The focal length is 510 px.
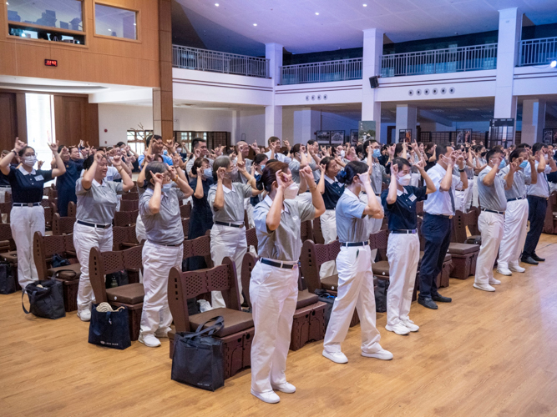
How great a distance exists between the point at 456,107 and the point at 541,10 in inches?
198

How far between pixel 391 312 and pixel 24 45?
12.5 metres

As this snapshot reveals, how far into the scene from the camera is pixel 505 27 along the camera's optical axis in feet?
51.1

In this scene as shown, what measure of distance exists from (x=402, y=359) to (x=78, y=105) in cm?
1776

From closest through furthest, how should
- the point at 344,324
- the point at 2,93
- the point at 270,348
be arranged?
1. the point at 270,348
2. the point at 344,324
3. the point at 2,93

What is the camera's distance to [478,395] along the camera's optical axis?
358cm

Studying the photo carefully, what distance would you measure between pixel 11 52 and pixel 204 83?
6.56 m

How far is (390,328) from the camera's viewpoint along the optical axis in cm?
479

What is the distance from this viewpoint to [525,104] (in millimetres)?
17016

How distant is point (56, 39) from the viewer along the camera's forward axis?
544 inches

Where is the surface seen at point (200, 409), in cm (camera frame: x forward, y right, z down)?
(333, -51, 132)

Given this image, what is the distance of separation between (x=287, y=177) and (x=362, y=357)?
1.87 metres

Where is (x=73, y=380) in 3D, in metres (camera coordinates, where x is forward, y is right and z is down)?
(3.72, -1.49, 1.26)

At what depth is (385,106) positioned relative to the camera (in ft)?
67.4

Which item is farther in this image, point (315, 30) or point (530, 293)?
point (315, 30)

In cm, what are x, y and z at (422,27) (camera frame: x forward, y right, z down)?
(1792, 508, -639)

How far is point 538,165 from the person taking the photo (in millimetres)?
7258

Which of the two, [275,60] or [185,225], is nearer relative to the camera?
[185,225]

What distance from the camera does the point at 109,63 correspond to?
14.9 m

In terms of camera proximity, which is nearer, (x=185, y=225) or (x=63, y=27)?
(x=185, y=225)

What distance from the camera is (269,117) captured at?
67.9 ft

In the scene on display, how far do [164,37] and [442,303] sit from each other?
13.4m

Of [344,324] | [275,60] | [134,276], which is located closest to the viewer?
[344,324]
